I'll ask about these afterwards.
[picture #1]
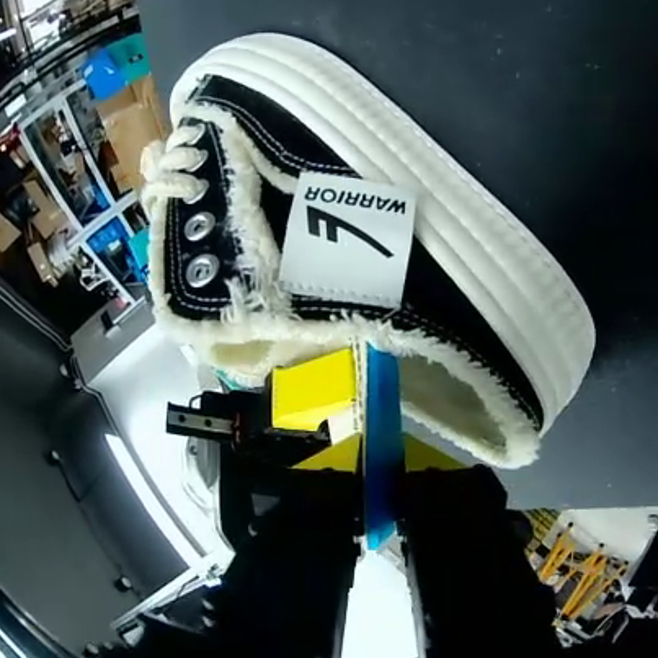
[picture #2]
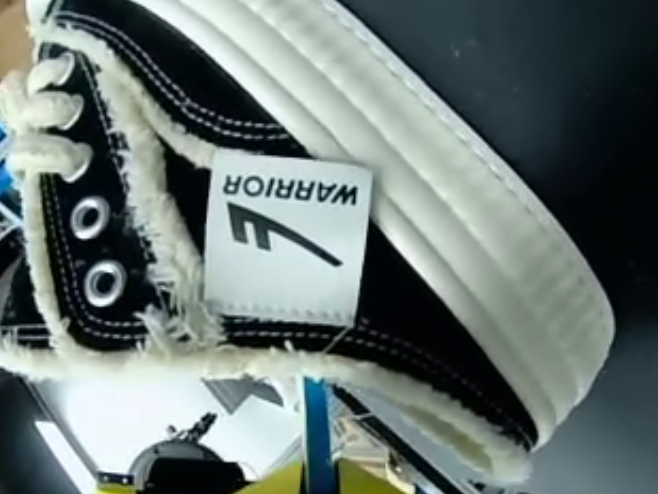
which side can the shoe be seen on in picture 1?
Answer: right
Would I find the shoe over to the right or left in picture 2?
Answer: left
